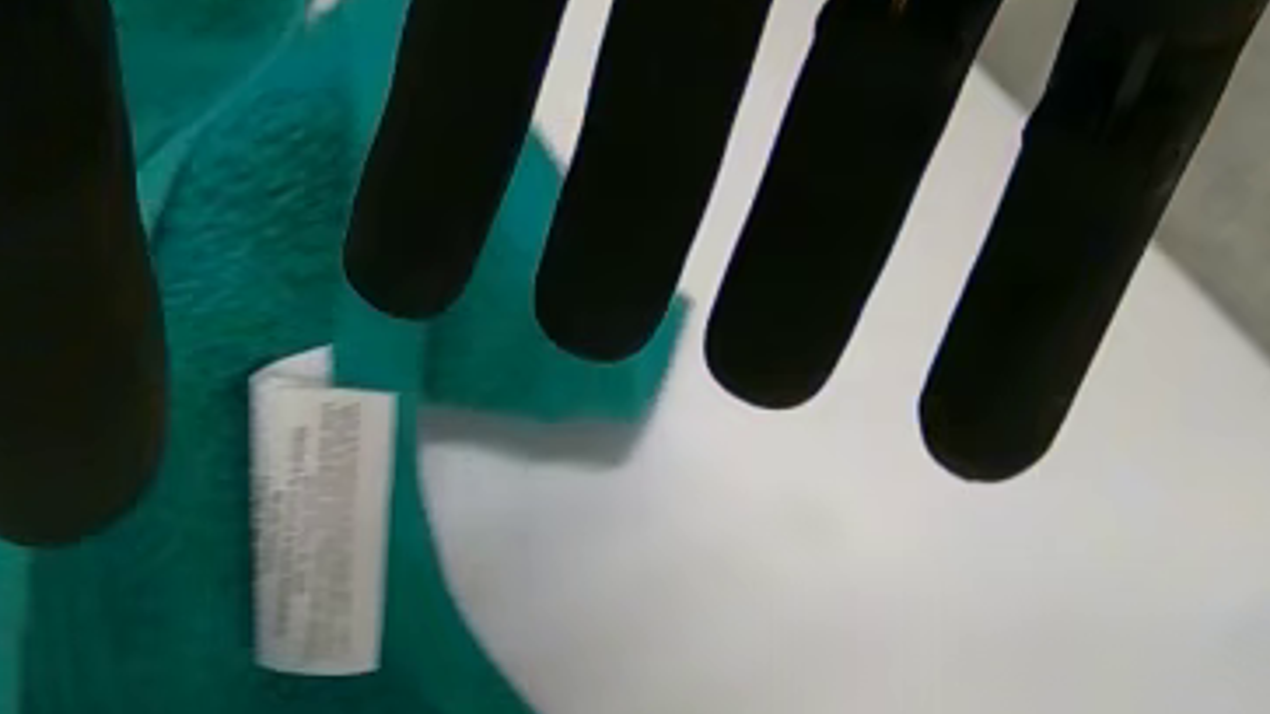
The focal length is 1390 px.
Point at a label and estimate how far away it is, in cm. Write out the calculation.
Position in the image: (323, 446)
Edge pixels: (253, 512), (386, 512)
Size in pixels = 386 − 253 = 133 px
True size ≈ 2.1 cm
Distance = focal length × true size / size in pixels = 1390 × 2.1 / 133 = 21.9 cm
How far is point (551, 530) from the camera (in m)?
0.29
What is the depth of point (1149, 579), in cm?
39.0
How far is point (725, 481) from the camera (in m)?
0.32
